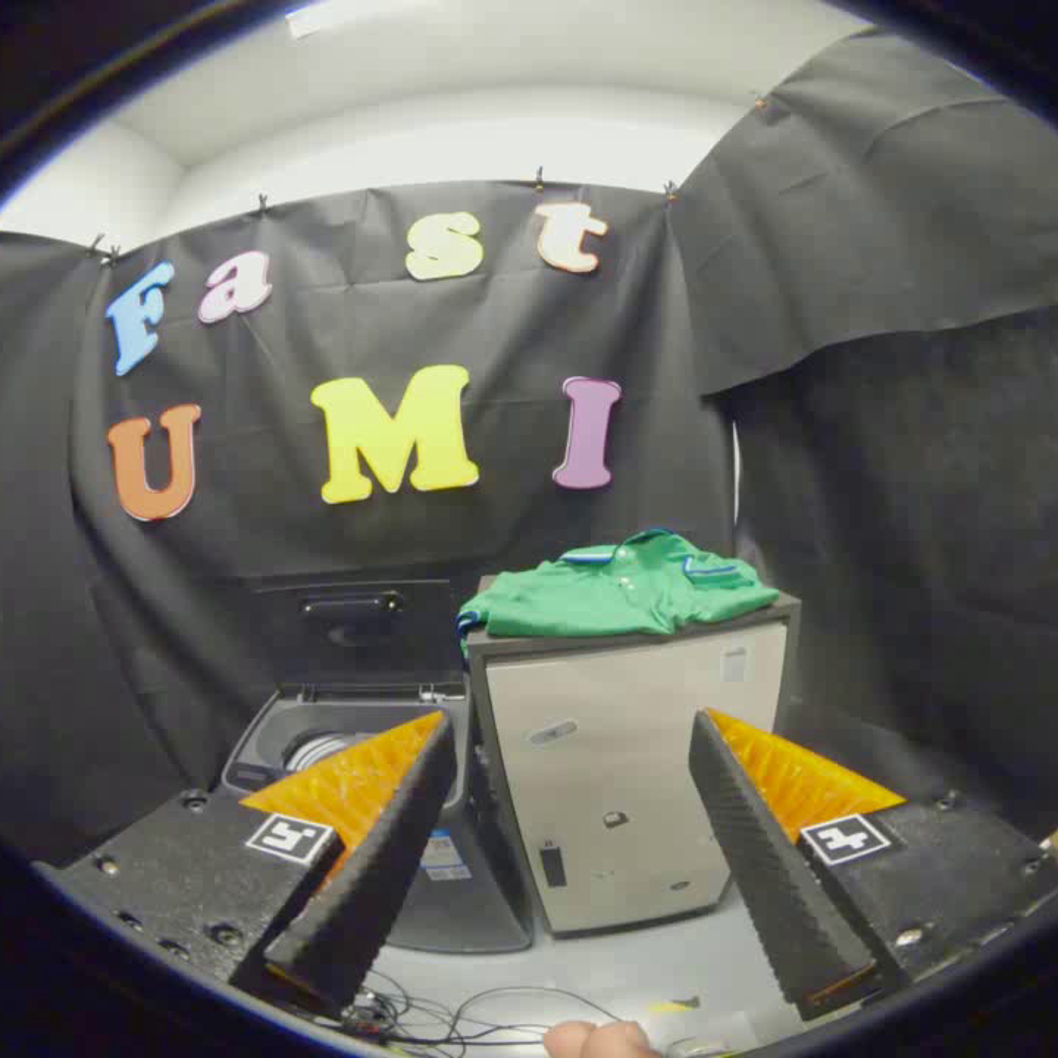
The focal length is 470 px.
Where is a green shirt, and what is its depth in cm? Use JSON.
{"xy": [642, 585], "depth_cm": 59.2}
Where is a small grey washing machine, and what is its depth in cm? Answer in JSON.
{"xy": [362, 637], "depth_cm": 72.3}
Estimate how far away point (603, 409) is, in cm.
108.8
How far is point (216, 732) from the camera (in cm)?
91.1
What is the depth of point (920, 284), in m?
0.420
